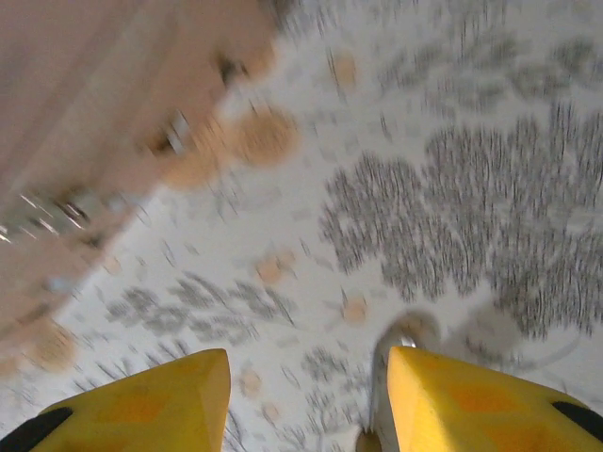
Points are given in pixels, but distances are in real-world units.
The Euclidean distance from point [332, 292] to point [325, 137] measures 3.1 inches.
Measured from the camera, point [215, 161] sits behind point [132, 161] by 1.2 inches.
A straight line from point [546, 64] to point [215, 161] would be 6.4 inches long.
